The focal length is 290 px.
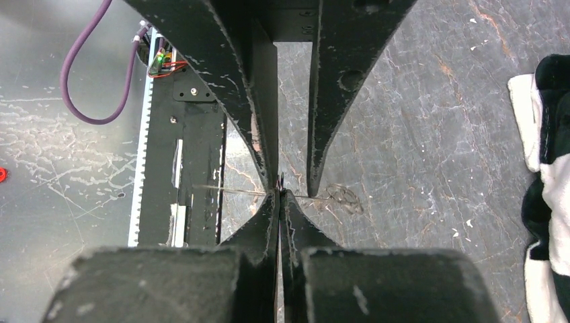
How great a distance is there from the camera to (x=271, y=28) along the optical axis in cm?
12.8

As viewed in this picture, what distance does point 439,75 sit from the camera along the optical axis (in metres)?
0.440

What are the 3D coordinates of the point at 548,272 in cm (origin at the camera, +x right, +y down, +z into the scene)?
(34.7, 14.4, 37.8)

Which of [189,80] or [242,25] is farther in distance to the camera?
[189,80]

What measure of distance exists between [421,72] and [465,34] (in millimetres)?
96

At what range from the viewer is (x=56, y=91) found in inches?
17.72

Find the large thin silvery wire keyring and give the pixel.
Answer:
(337,195)

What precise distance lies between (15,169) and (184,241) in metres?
0.280

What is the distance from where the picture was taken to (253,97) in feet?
0.351

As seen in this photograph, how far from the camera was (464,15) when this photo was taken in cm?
45.5

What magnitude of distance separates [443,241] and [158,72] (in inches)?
19.01

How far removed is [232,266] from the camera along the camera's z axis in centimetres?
3.3

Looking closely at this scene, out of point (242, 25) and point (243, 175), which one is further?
point (243, 175)

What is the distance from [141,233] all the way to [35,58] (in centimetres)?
33.4

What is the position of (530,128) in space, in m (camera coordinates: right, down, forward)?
(0.351, -0.048, 0.410)

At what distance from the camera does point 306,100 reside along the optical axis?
0.440 m

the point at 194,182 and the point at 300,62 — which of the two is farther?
the point at 300,62

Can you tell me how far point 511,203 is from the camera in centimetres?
40.6
